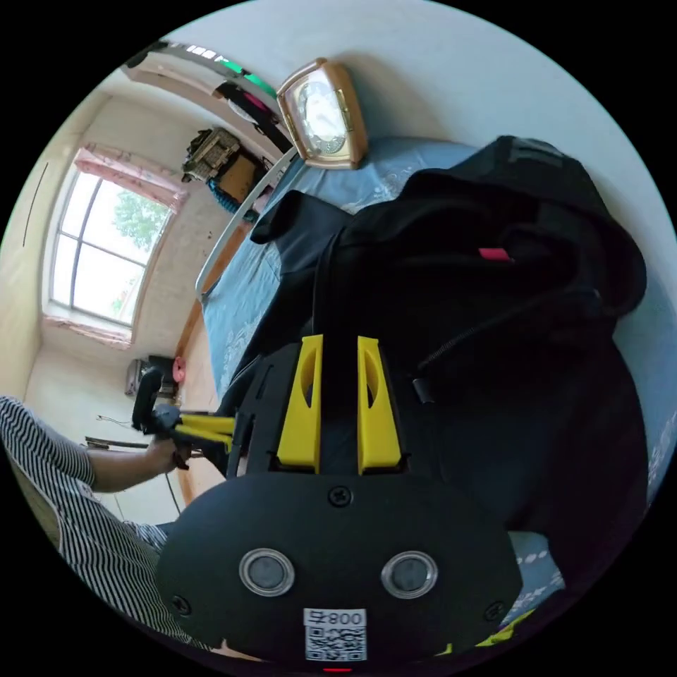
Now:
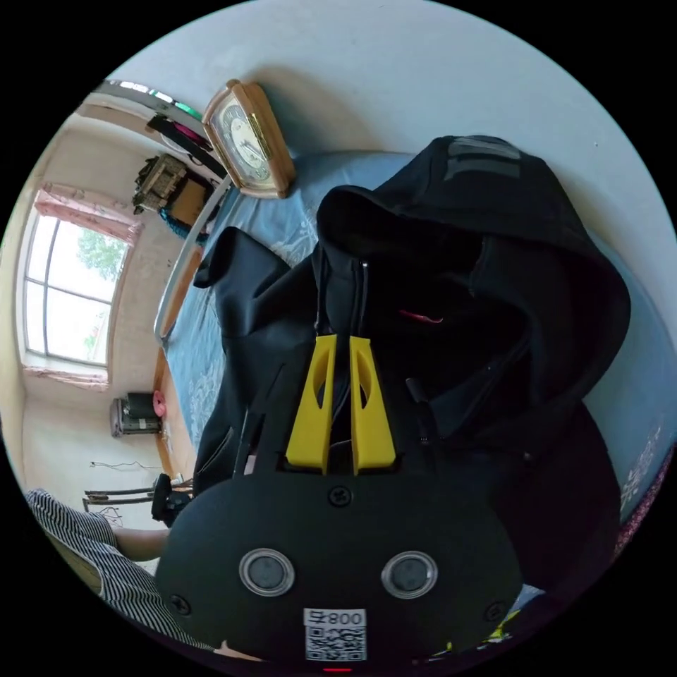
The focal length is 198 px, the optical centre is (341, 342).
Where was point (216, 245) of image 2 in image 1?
[280, 204]
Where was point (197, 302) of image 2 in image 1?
[249, 258]
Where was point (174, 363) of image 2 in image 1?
[212, 318]
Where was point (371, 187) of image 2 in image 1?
[445, 167]
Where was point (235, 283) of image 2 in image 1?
[299, 237]
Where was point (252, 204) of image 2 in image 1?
[319, 173]
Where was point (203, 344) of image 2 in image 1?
[252, 295]
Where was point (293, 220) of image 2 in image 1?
[366, 186]
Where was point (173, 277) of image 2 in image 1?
[225, 235]
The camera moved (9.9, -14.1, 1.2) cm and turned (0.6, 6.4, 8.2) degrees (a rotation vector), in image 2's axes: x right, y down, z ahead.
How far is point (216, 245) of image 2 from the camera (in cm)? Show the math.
Same point in image 1: (280, 204)
Lens distortion: too large to triangulate
Depth ≈ 70.8 cm
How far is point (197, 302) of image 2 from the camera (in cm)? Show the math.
Same point in image 1: (249, 258)
Lens distortion: too large to triangulate
Depth ≈ 83.8 cm
